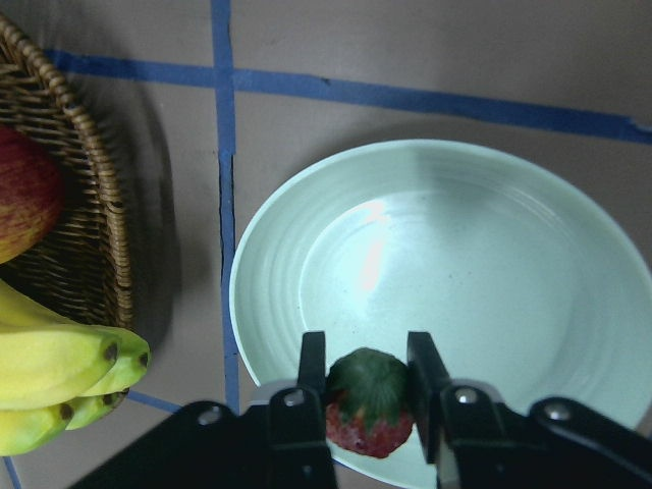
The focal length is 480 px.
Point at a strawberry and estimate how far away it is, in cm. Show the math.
Pixel: (370, 420)
Opposite edges: (369, 348), (369, 455)
Span in the image = 455 − 348 = 107 px
True span ≈ 3.0 cm
Depth = focal length × true span ÷ span in the image = 480 × 3.0 ÷ 107 = 13.5 cm
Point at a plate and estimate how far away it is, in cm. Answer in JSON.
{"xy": [458, 241], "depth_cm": 21.9}
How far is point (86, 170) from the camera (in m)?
0.260
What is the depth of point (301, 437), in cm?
9.3
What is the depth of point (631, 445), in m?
0.093
